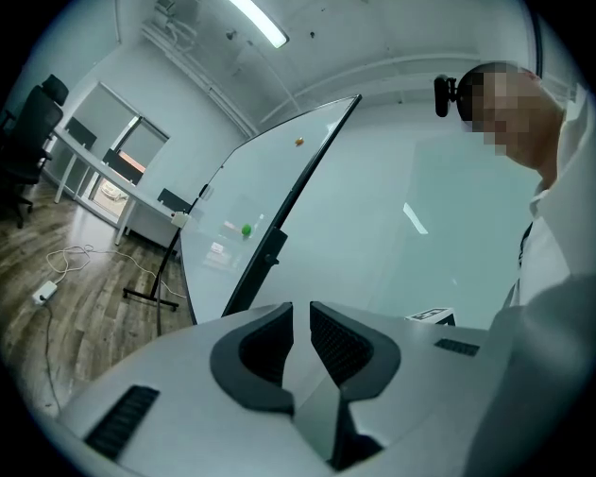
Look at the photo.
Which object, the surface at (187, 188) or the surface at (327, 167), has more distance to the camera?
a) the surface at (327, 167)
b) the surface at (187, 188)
b

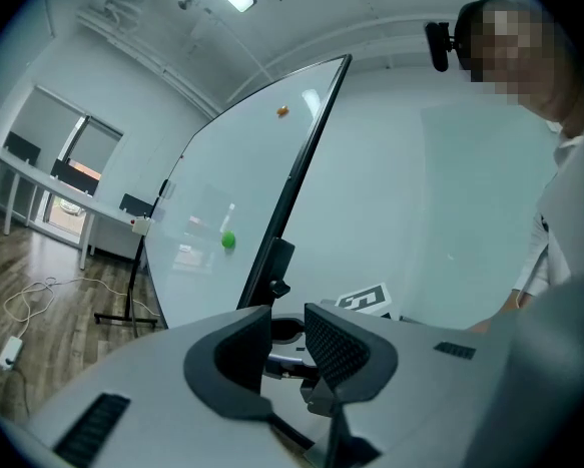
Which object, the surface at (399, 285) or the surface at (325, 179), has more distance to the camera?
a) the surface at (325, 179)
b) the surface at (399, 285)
a

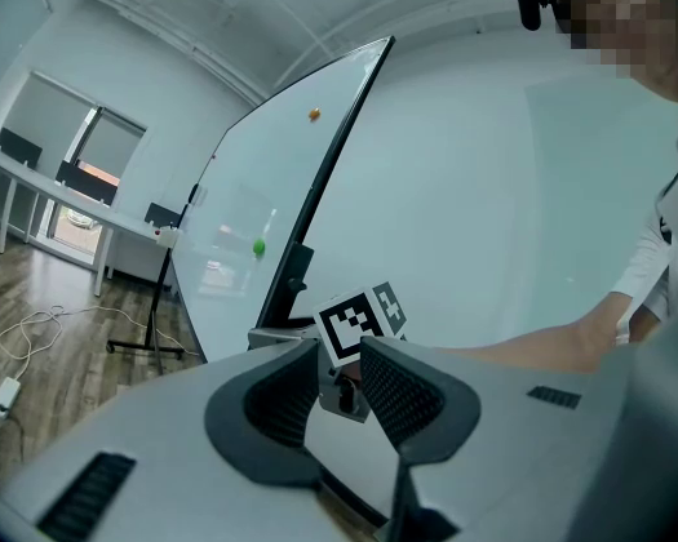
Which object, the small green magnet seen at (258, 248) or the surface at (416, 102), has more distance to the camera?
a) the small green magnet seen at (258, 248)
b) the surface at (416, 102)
b

